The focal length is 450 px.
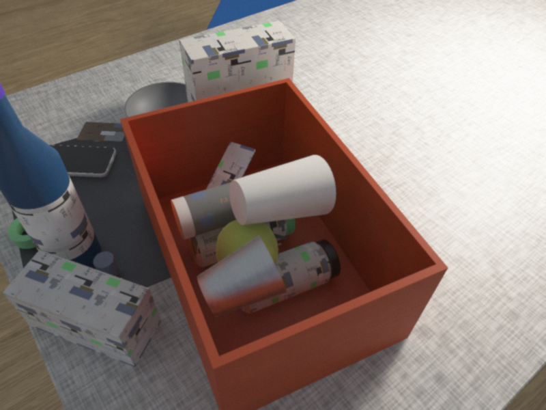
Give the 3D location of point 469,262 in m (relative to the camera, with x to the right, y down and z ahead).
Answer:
(0.300, 0.087, 0.679)

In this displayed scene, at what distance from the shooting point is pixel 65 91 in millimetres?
940

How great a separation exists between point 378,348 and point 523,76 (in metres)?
0.790

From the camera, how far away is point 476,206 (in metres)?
0.754

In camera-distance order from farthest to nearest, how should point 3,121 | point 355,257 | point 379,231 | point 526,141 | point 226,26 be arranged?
point 226,26, point 526,141, point 355,257, point 379,231, point 3,121

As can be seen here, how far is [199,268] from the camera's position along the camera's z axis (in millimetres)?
656

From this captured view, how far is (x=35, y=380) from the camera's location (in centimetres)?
120.6

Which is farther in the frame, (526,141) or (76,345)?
(526,141)

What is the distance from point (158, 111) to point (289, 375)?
392 mm

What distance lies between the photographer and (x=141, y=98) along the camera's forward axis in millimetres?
878

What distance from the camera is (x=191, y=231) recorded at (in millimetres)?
565

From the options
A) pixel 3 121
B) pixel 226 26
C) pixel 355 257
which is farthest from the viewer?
pixel 226 26

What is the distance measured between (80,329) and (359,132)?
60.1 cm

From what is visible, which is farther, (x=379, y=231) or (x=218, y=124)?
(x=218, y=124)

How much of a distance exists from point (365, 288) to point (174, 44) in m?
0.762

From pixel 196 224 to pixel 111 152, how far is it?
336 mm

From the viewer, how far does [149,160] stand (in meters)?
0.678

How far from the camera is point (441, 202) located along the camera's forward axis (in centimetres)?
75.8

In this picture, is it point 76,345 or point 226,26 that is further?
point 226,26

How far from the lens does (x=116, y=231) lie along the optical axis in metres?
0.701

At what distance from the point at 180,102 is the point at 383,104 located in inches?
16.59

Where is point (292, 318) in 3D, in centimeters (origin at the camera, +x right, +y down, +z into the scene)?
(2.6, 15.4, 60.6)

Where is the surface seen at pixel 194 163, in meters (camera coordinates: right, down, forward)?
(-0.126, -0.067, 0.722)
